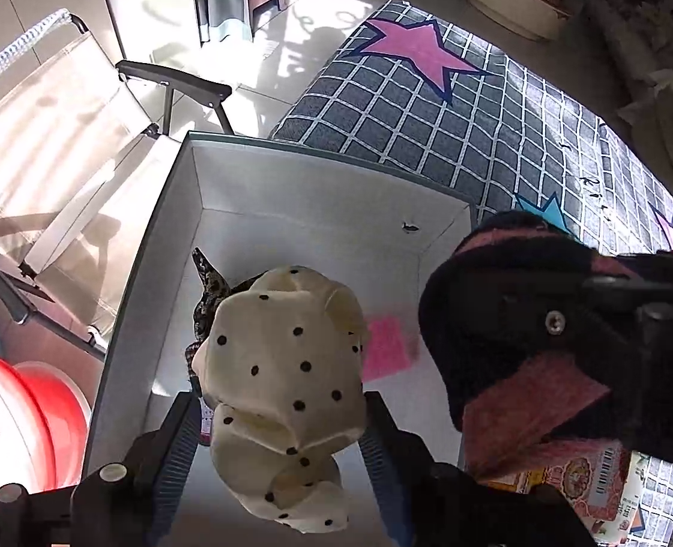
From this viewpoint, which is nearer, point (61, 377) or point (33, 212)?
point (33, 212)

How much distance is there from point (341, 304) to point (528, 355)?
0.201 feet

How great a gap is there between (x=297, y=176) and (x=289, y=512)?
0.708 ft

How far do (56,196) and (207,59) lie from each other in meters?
0.929

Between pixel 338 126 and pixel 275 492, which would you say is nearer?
pixel 275 492

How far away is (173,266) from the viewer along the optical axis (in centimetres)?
24.8

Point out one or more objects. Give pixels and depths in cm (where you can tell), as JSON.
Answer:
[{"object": "white box", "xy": [143, 319], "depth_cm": 20.2}, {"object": "orange carton", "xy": [580, 481]}, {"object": "sock", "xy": [508, 343], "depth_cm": 8.6}, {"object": "cream polka-dot cloth", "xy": [287, 379], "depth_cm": 10.2}]

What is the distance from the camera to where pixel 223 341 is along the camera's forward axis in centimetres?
10.9

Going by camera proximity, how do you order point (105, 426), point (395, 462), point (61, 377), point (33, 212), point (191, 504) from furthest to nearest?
point (61, 377) > point (33, 212) > point (191, 504) > point (105, 426) > point (395, 462)

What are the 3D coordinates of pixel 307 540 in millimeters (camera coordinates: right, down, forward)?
(-14, 199, 224)

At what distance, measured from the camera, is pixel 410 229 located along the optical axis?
0.297 meters

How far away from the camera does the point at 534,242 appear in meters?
0.085

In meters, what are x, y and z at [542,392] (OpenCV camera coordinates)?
(0.051, 0.027, 0.077)

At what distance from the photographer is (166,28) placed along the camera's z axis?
3.137 feet

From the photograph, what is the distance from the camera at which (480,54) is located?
522mm

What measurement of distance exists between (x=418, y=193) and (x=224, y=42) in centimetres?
138.8

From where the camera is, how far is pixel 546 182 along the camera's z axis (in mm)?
421

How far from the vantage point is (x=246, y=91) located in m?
1.129
